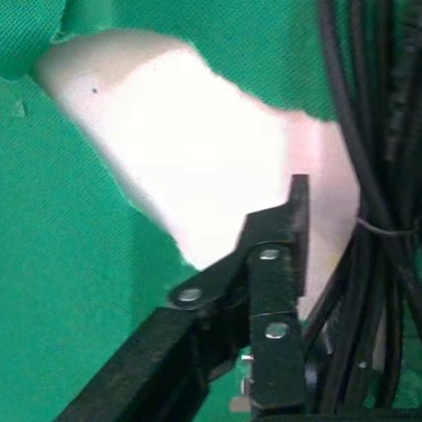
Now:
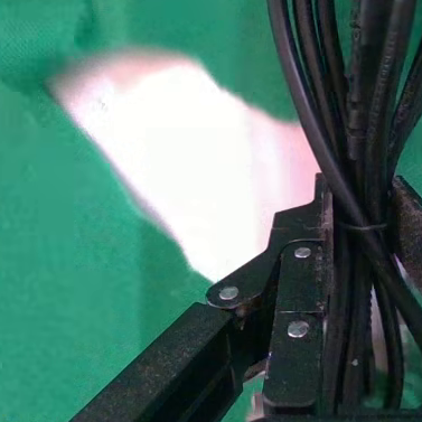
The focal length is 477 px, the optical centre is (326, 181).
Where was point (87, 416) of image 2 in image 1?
on the gripper
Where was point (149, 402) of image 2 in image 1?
on the gripper
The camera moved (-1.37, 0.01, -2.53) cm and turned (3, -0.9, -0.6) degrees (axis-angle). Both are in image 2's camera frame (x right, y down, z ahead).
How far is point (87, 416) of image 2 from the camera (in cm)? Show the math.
Match in image 1: it moves with the camera, so can't triangulate
Depth ≈ 7.8 cm
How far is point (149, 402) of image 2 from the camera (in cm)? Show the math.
Match in image 1: it moves with the camera, so can't triangulate
Depth ≈ 8.1 cm
